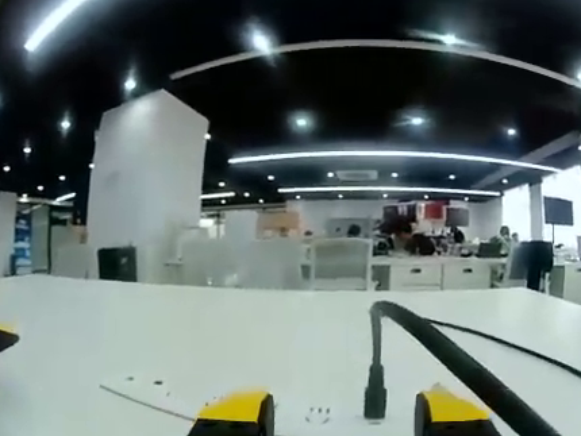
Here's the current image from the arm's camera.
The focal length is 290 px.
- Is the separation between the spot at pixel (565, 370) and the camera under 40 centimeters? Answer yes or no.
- yes
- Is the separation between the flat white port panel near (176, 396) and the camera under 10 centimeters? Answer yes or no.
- no
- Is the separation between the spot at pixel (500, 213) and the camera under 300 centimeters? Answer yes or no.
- no
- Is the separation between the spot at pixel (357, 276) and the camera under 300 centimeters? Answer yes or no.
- yes
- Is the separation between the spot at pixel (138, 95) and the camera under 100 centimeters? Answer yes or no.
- no
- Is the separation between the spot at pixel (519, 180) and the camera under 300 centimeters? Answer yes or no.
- no
